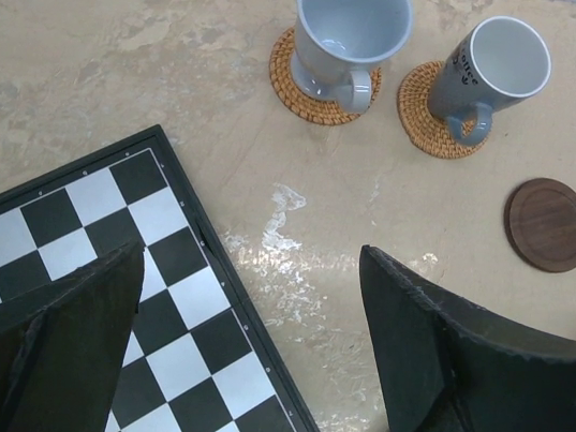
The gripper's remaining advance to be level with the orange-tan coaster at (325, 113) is 9 in.
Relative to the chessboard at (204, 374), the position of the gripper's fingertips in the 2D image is higher.
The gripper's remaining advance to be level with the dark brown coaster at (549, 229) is 6 in.
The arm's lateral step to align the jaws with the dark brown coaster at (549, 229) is 11 in to the right.
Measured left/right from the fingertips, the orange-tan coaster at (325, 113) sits 2 in to the right.
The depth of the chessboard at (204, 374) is 12 in.
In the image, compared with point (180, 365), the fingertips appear higher.
